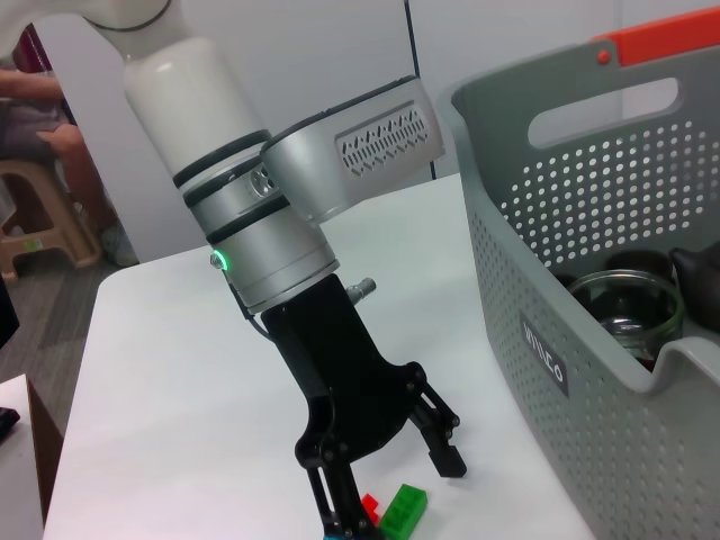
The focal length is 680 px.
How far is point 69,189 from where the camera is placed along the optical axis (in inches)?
94.77

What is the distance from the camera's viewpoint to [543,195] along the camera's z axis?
0.502 m

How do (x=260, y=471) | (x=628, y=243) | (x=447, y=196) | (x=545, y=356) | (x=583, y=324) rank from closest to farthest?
(x=583, y=324) → (x=545, y=356) → (x=260, y=471) → (x=628, y=243) → (x=447, y=196)

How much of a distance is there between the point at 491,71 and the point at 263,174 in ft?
0.639

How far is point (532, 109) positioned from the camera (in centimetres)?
47.0

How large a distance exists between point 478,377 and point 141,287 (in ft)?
1.252

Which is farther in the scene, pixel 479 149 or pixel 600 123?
pixel 600 123

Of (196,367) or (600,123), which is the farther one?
(600,123)

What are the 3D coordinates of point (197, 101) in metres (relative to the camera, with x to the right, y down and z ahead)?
(-0.083, -0.085, 0.337)

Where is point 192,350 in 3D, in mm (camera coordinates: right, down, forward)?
(-150, 66, 590)

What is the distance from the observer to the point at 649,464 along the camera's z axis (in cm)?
26.6

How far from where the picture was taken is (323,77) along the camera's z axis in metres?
0.778

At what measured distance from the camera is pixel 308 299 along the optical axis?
34.4 centimetres

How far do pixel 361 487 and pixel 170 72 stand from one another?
0.266 m

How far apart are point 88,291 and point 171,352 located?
6.013 ft

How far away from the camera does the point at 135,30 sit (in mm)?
344

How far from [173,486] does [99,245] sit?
2.163 m

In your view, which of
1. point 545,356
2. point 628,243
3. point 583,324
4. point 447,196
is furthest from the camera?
point 447,196

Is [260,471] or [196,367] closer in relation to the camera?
[260,471]

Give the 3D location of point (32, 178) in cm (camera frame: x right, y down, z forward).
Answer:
(-109.6, -31.5, 225.8)

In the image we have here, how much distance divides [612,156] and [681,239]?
10.1cm

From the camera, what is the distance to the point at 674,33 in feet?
1.533

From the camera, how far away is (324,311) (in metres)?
0.348
